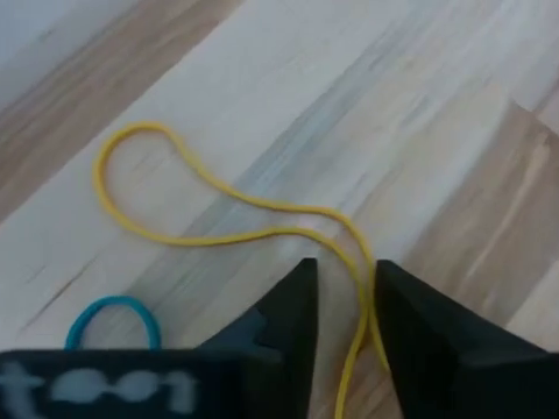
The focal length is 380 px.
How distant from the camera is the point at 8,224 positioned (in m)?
0.106

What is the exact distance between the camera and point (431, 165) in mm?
93

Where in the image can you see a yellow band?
[220, 221]

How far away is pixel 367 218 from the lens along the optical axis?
0.094 meters

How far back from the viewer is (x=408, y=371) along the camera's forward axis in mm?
76

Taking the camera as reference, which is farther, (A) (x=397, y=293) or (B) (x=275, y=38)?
(B) (x=275, y=38)

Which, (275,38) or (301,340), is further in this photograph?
(275,38)

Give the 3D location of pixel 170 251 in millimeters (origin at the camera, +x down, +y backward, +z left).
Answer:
(11, -97, 27)

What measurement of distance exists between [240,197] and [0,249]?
0.064 m

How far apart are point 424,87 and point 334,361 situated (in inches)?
2.90

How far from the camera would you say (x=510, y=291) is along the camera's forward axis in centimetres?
8.7

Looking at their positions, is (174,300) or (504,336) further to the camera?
(174,300)

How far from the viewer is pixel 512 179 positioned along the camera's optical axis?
9.0cm

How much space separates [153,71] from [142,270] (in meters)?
0.054

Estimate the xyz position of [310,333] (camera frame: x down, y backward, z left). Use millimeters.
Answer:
(25, -75, -6)

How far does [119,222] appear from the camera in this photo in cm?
10.1

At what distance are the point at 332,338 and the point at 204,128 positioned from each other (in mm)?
63

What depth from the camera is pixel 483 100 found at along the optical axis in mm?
93
